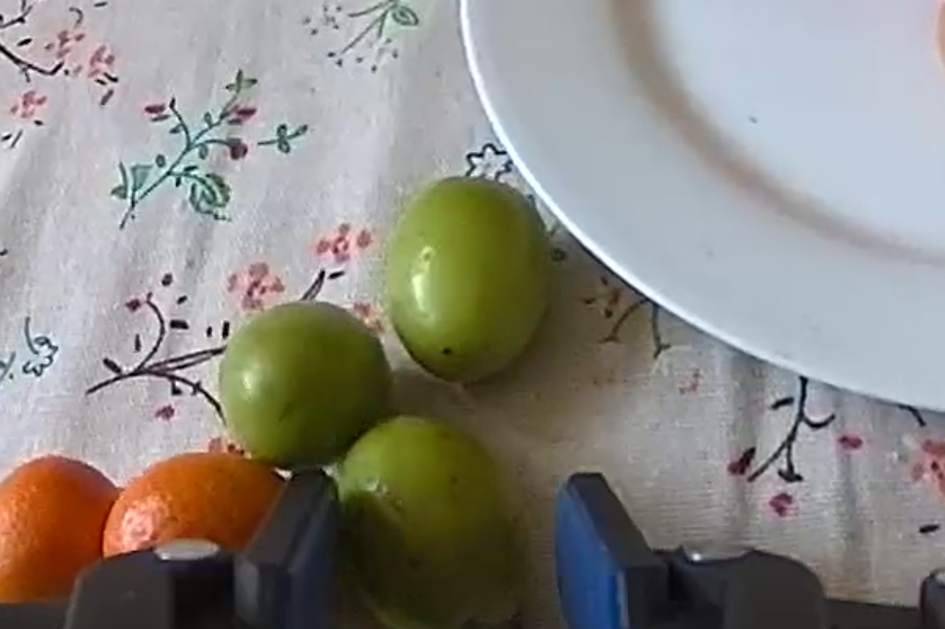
What gripper opening do I need for the green fruit at (x=465, y=278), in millimetres? 27 mm
Depth-wise, the green fruit at (x=465, y=278) or the white plate at (x=700, y=2): which comes first? the green fruit
